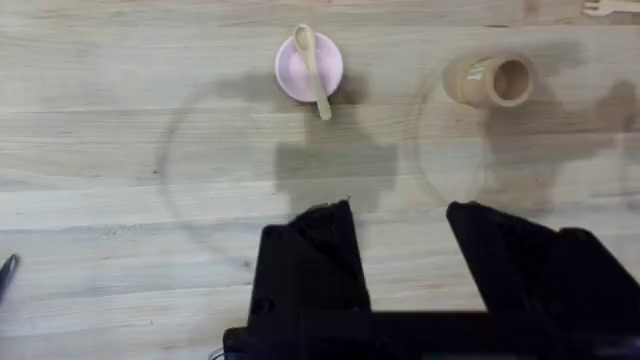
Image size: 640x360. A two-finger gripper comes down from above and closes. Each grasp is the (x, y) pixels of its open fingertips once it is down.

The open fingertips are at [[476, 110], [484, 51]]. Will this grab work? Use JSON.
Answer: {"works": true}

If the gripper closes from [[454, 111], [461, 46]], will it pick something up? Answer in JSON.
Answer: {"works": false, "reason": "misses"}

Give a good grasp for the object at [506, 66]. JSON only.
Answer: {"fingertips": [[493, 48], [497, 115]]}

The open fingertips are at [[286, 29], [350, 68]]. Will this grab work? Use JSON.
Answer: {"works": true}

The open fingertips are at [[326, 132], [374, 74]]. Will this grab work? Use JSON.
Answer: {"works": false, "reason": "slips"}

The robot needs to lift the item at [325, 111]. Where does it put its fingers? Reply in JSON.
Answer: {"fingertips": [[278, 42], [337, 93]]}

